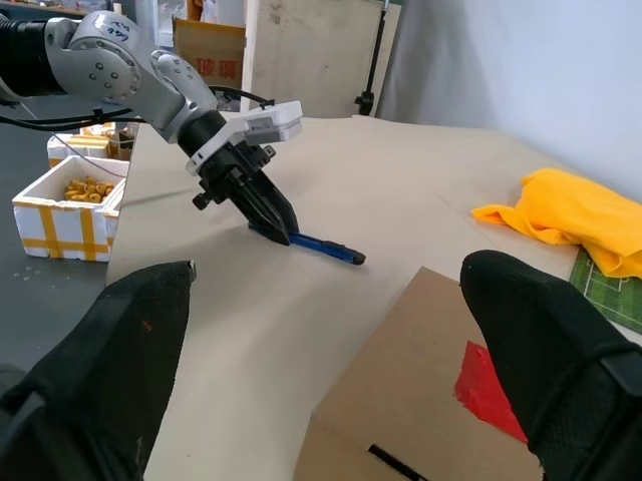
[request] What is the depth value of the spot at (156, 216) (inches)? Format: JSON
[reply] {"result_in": 15.4}
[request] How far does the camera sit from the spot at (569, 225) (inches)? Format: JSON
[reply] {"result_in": 18.1}
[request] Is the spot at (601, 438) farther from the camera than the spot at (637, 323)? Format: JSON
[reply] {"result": false}
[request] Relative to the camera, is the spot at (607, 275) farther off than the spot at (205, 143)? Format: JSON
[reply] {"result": true}
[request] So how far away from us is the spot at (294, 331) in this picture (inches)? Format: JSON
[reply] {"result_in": 11.4}
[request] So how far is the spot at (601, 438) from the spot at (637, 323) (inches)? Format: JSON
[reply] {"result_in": 16.3}
